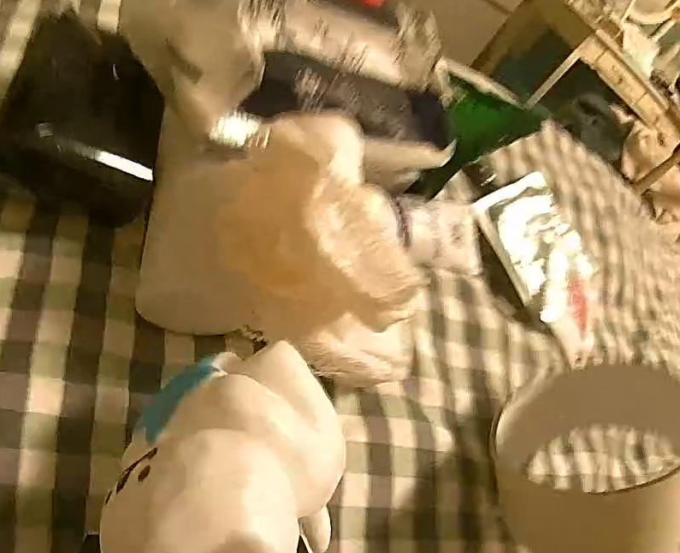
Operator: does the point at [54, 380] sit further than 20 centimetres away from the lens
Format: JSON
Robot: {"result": false}
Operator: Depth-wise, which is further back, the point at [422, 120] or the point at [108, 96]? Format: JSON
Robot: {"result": "point at [422, 120]"}
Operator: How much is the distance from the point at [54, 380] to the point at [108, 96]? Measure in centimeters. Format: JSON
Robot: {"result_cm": 8.1}
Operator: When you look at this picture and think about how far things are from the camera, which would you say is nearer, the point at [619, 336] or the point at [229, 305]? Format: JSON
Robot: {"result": "point at [229, 305]"}
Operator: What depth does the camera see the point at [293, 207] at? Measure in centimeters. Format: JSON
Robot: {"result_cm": 11.4}
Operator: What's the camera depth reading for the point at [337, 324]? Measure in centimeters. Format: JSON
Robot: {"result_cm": 12.7}
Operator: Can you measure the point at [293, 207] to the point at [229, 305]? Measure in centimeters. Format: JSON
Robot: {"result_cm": 3.3}
